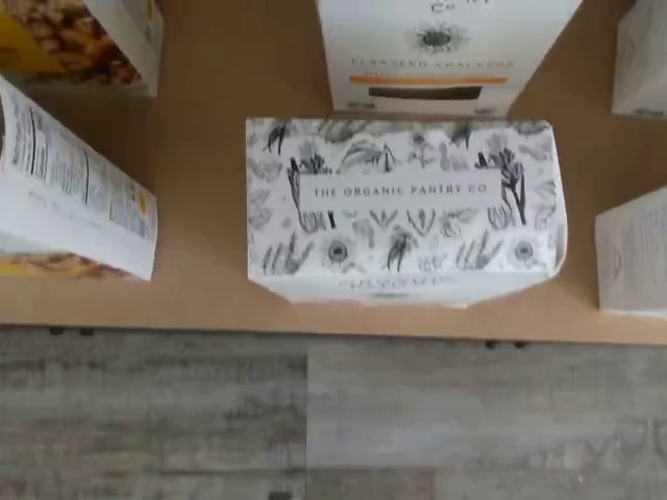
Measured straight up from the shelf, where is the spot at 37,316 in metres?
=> 0.000 meters.
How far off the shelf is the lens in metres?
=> 0.421 meters.
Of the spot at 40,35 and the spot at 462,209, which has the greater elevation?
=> The spot at 462,209.
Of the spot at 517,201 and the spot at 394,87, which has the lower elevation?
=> The spot at 394,87.
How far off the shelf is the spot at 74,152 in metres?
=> 0.136 meters.
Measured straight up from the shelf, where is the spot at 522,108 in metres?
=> 0.000 meters.
